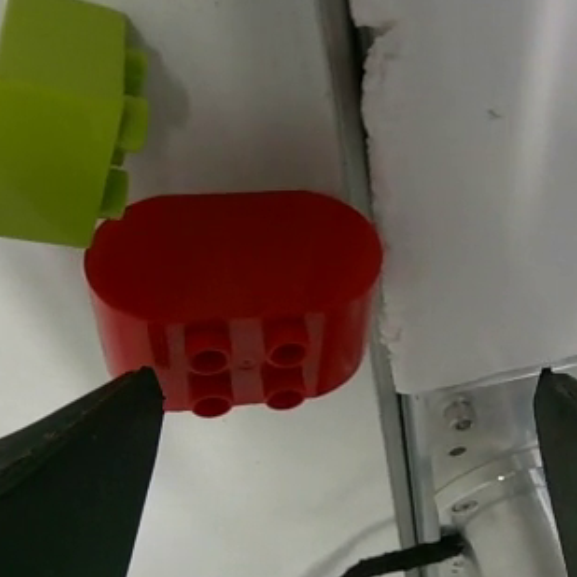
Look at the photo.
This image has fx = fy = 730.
If a printed copy of the photo were rotated by 180 degrees once, where would the lime brick at [55, 114] be, right or left?
right

Suppose the lime brick at [55, 114] is pushed on its left side, camera view. Does it slide toward the red brick at [236, 301]?
yes

Pulling a blind down over this picture from the top, which disappears first: the red brick at [236, 301] or the lime brick at [55, 114]?
the lime brick

